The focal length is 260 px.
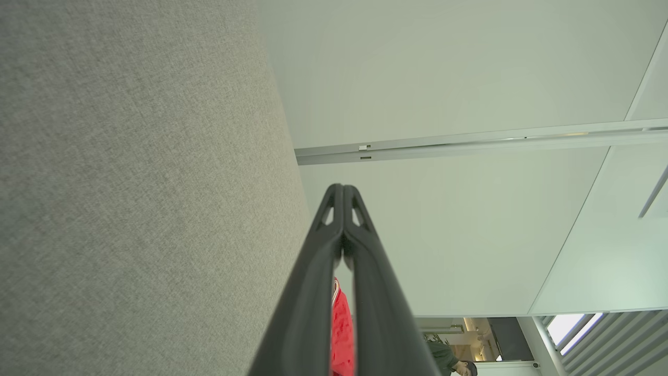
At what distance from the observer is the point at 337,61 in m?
0.650

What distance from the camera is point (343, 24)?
1.972ft

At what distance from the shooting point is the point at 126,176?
0.145 meters

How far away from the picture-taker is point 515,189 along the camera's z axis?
0.832 meters

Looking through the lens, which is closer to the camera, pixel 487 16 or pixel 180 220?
pixel 180 220

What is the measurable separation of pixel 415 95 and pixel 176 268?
68.2 centimetres

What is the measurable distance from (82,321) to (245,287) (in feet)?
0.488

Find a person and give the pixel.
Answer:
(449,360)

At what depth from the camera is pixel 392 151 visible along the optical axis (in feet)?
2.622

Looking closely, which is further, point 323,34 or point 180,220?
point 323,34

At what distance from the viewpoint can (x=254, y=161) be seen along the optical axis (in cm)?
29.4

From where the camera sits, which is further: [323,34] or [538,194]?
[538,194]

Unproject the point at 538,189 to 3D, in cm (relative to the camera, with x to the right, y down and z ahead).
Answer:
(67.9, 3.0, 82.2)

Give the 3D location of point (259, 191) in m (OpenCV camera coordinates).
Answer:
(-0.086, 0.013, 0.300)

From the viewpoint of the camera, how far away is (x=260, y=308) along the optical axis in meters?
0.284

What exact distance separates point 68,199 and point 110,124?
0.147 feet

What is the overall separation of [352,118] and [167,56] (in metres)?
0.597

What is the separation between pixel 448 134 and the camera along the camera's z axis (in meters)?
0.746
